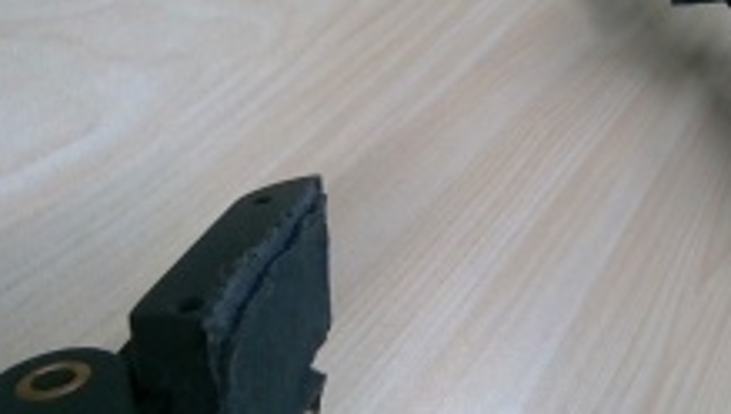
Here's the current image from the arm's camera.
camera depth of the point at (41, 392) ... 7 cm
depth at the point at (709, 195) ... 29 cm
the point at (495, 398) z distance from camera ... 19 cm
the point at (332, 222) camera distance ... 19 cm
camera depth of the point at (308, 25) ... 22 cm
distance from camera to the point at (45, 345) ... 15 cm
